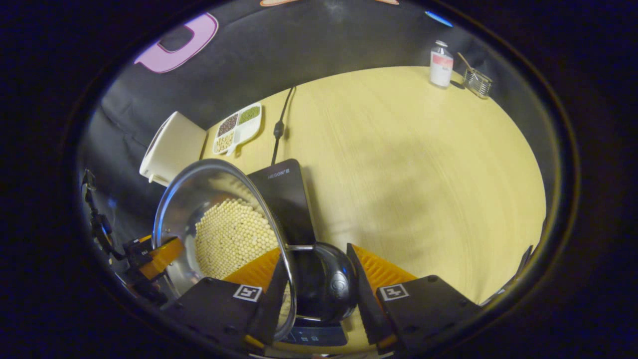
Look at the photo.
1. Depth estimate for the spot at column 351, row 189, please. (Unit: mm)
236 mm or so.
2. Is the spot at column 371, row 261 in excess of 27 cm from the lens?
No.
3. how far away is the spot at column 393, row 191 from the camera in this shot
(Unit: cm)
Roughly 21.7 cm from the viewpoint.
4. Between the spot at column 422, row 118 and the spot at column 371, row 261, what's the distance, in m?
Roughly 0.300 m in a straight line.
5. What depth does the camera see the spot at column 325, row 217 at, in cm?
Its depth is about 23.0 cm.
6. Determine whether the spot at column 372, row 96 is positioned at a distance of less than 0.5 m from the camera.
Yes.
